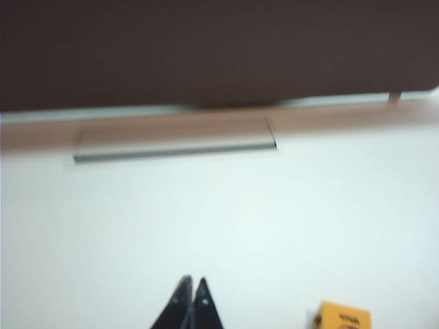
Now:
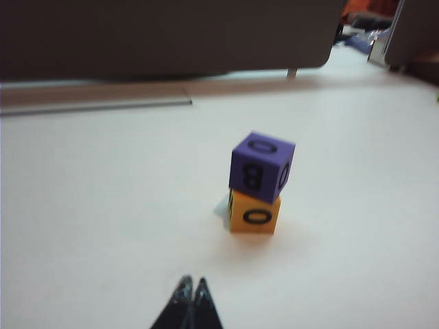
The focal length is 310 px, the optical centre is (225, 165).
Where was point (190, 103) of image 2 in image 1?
[274, 145]
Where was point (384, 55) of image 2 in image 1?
out of view
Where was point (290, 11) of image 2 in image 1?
[406, 33]
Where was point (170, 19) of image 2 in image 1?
[263, 50]
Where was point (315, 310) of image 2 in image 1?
out of view
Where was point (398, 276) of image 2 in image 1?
out of view
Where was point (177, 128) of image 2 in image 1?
[261, 186]
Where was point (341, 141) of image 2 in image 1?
out of view
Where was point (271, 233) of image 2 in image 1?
out of view
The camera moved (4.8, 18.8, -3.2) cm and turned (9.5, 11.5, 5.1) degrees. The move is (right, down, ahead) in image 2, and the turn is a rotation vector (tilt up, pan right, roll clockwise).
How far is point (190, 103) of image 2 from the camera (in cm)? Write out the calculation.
Same point in image 1: (274, 145)
Lens distortion: small
Without the rotation = (274, 145) rotated by (-9.5, -11.5, -5.1) degrees = (212, 195)
Disparity in y = 195 − 103 = 92 px
Pixels from centre = 195 − 165 = 30 px
Depth = (focal length × move down − pixels from centre × move ahead) ÷ disparity = (310 × 18.8 − 30 × (-3.2)) ÷ 92 = (5828 − (-96)) ÷ 92 = 5924 ÷ 92 = 64.4 cm
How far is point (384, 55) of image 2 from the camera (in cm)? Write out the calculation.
Same point in image 1: out of view, so can't triangulate
Estimated depth ≈ 92.9 cm
